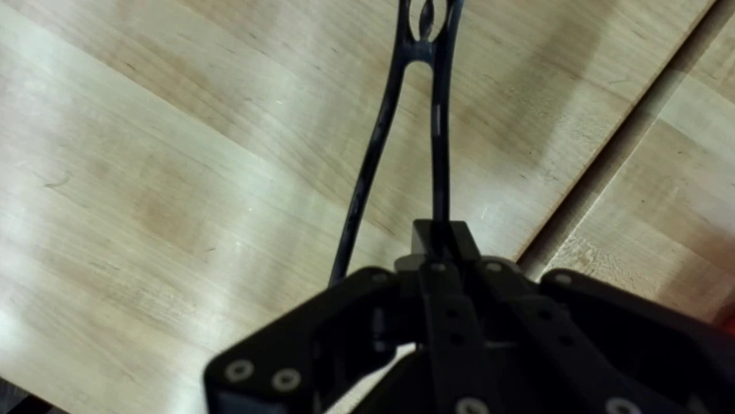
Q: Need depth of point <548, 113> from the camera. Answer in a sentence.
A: Relative to the camera, point <548, 113> sits at a depth of 24.0 cm.
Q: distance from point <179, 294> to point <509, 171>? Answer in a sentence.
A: A straight line from point <179, 294> to point <509, 171> would be 22.6 cm long.
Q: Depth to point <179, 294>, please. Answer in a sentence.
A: The distance from the camera to point <179, 294> is 28.1 cm.
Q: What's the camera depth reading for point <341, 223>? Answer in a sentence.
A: The distance from the camera to point <341, 223> comes out to 26.2 cm.
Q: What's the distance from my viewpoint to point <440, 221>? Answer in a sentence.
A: Point <440, 221> lies at roughly 16.6 cm from the camera.
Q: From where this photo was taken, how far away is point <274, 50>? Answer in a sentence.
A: In this image, the depth of point <274, 50> is roughly 23.9 cm.
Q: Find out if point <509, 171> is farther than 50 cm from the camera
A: nope
